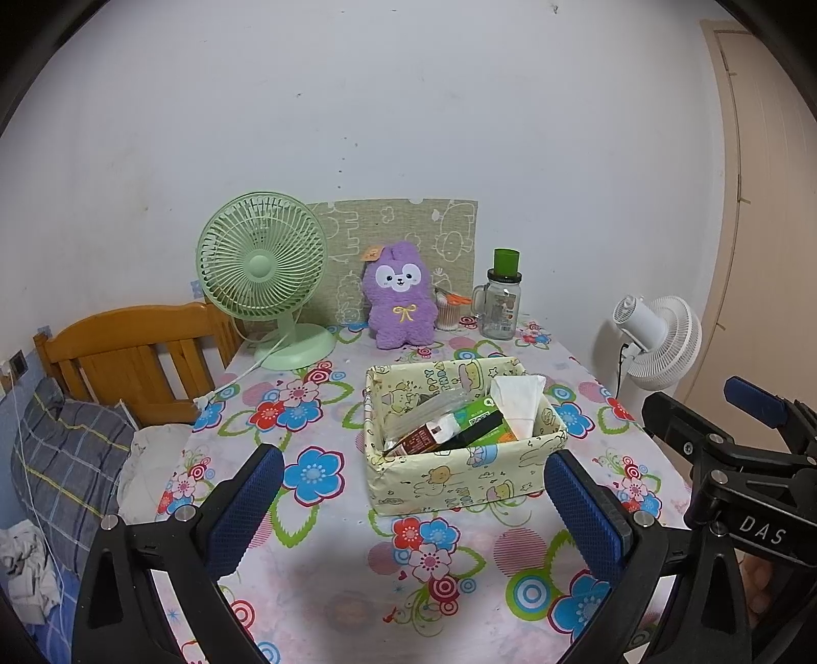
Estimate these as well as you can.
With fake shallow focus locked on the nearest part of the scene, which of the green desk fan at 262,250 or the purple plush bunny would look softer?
the purple plush bunny

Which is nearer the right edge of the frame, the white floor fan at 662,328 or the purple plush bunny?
the white floor fan

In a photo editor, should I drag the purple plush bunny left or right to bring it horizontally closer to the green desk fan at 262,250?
left

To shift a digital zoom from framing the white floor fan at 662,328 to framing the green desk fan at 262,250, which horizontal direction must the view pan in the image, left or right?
left

